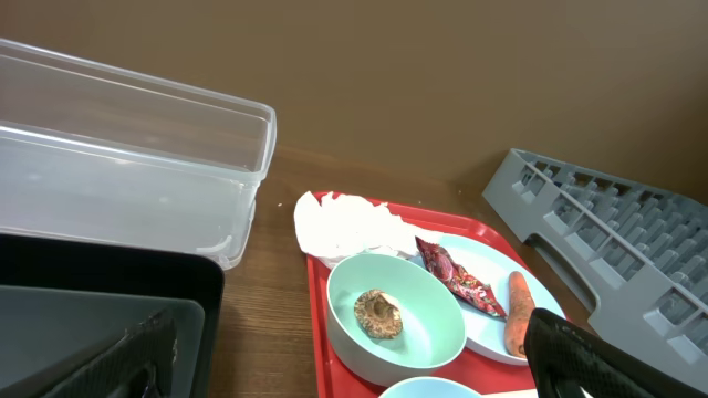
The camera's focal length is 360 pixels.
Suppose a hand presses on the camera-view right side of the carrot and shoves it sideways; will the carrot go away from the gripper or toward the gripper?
toward the gripper
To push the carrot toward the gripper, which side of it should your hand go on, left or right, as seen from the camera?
right
